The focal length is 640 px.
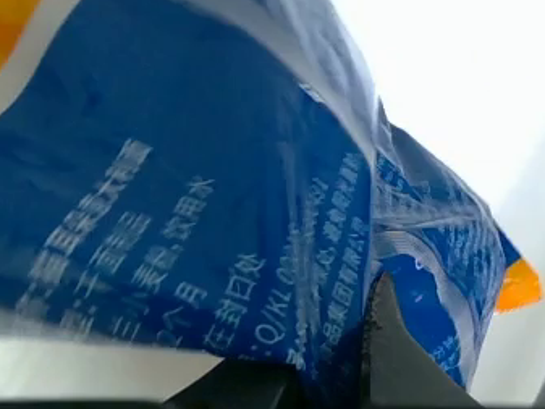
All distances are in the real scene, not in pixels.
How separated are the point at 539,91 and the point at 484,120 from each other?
3.8cm

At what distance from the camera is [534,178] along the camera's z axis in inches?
12.03

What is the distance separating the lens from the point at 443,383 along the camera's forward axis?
8.1 cm

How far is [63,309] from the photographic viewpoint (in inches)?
4.02

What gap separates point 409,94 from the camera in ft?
0.913

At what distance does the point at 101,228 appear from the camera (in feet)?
0.349

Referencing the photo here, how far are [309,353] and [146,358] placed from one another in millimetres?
166

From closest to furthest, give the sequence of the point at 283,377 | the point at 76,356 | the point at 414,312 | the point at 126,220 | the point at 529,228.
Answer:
the point at 283,377 < the point at 126,220 < the point at 414,312 < the point at 76,356 < the point at 529,228

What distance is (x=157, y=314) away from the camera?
3.92 inches

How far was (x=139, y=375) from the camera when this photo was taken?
0.811 ft

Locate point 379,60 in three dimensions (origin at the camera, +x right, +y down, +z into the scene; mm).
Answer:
(46, -62, 272)

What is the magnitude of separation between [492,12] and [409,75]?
5.6cm

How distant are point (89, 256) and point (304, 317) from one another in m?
0.035

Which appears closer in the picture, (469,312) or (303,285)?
(303,285)

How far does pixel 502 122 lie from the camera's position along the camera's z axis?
0.296 meters

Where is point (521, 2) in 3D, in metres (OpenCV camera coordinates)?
(0.121, -0.099, 0.295)

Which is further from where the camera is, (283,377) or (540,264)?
(540,264)

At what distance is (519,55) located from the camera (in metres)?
0.297

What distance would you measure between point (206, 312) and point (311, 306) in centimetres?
1.6

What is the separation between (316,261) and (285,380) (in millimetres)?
26

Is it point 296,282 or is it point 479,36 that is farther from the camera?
point 479,36

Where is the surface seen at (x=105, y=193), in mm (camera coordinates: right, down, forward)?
(-27, -2, 110)

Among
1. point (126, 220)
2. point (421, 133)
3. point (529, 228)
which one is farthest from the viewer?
point (529, 228)
